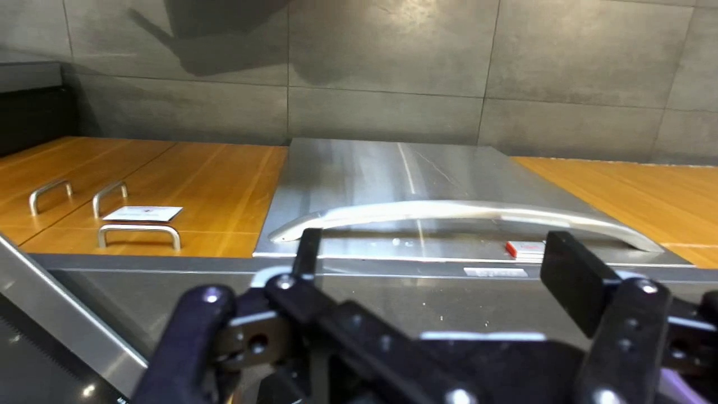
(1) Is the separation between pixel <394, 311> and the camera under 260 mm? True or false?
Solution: false
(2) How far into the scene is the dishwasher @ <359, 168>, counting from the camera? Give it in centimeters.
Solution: Depth: 93.0 cm.
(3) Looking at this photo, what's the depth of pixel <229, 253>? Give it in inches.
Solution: Approximately 22.1 in.
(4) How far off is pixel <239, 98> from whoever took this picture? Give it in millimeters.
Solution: The depth is 1252 mm.
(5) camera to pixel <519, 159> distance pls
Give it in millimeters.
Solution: The depth is 1323 mm.
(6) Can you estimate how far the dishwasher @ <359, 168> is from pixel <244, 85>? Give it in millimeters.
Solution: About 542 mm.
